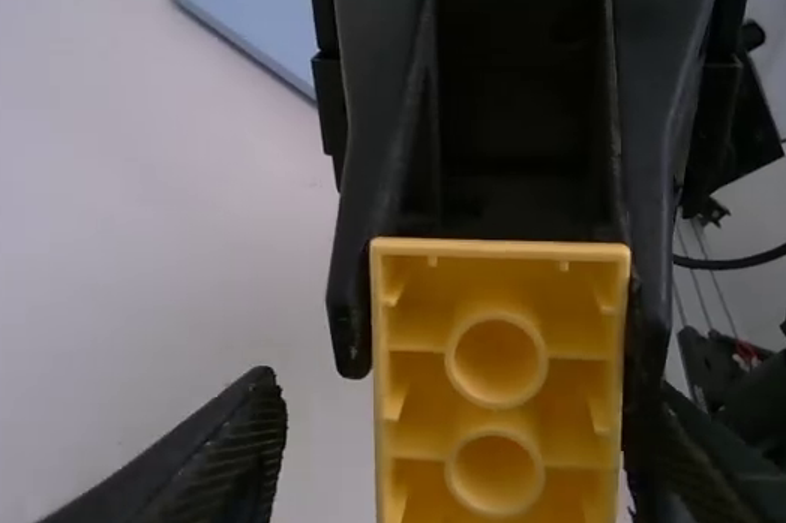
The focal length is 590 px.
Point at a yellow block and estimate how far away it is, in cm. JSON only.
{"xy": [498, 334], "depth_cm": 7.8}
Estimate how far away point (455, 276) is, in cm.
7.7
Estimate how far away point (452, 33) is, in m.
0.130
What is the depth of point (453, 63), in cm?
13.4
